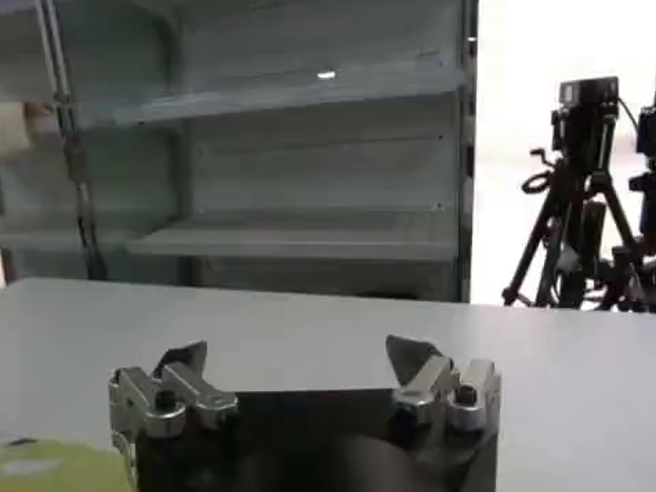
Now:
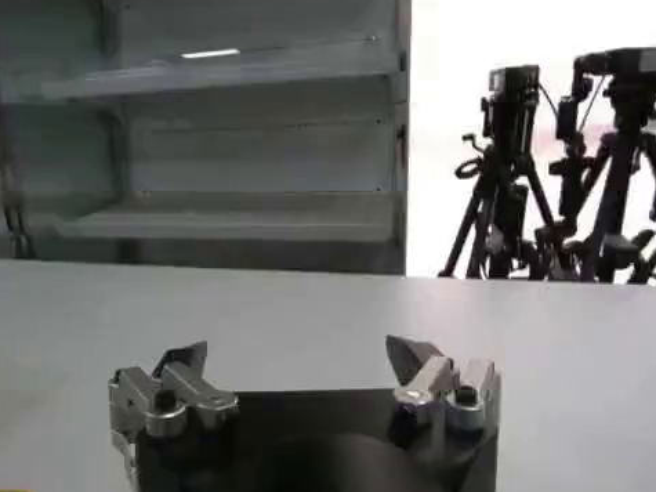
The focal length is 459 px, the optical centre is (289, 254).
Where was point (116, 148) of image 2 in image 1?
[179, 168]
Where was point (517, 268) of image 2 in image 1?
[592, 288]
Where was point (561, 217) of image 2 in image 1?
[642, 235]
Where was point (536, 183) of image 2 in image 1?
[614, 199]
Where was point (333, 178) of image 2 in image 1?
[392, 195]
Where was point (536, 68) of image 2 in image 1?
[615, 79]
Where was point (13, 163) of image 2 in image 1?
[88, 185]
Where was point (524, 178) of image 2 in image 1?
[600, 196]
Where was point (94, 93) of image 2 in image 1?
[162, 117]
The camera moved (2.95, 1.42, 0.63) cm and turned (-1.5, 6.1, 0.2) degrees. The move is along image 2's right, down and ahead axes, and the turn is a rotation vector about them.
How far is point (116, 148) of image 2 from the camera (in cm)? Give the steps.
In image 1: (179, 168)
Lens distortion: small
Without the rotation = (179, 168) rotated by (1.5, -6.1, -0.2) degrees = (125, 153)
Disparity in x = 125 - 116 = 9 px, too small to triangulate
Estimated depth ≈ 151.6 cm
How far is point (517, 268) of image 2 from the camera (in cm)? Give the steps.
In image 1: (592, 288)
Lens distortion: small
Without the rotation = (592, 288) rotated by (1.5, -6.1, -0.2) degrees = (526, 273)
Disparity in x = 526 - 517 = 9 px, too small to triangulate
Estimated depth ≈ 108.8 cm
